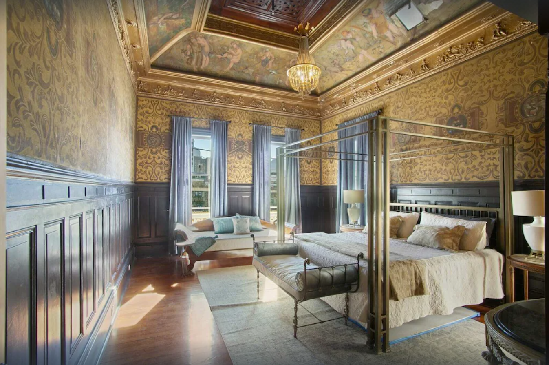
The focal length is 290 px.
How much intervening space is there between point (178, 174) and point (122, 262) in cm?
252

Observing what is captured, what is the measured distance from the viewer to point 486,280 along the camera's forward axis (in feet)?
11.1

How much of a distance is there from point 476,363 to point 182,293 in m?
3.39

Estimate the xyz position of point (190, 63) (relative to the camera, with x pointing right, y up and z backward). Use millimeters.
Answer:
(-1817, 2554, -6223)

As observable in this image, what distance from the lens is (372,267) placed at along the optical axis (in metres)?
2.73

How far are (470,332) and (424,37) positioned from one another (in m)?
4.27

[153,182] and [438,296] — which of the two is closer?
[438,296]

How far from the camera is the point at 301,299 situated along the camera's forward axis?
270cm

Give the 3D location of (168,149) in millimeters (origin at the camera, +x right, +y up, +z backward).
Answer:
(-2345, 740, -6395)

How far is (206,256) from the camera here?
5082 mm

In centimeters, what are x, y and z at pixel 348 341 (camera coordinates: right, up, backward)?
(71, -153, -278)

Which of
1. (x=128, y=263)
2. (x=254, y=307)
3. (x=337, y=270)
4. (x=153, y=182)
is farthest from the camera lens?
(x=153, y=182)

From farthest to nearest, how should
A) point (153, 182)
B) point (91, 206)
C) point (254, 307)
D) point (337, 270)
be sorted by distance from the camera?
point (153, 182) → point (254, 307) → point (337, 270) → point (91, 206)

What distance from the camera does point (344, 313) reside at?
317 cm

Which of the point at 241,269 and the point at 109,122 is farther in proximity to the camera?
the point at 241,269

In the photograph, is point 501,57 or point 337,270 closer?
point 337,270

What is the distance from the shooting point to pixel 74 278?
6.02 ft

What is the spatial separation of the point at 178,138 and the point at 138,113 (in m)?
0.96

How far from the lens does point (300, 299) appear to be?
2.71m

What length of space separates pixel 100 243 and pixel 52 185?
1339 millimetres

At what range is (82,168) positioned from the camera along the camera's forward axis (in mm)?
2059

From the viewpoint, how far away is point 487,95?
159 inches

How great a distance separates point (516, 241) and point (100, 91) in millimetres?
5017
